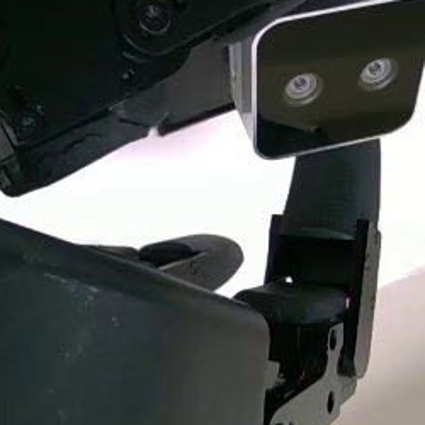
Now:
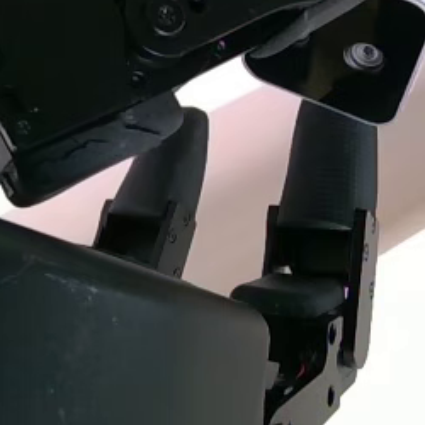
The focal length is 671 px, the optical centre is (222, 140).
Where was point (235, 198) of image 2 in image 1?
out of view
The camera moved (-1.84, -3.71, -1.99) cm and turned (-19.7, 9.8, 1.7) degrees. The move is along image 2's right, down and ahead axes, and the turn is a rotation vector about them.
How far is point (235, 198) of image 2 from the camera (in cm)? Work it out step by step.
Match in image 1: out of view, so can't triangulate
Depth by eye ≈ 111.0 cm
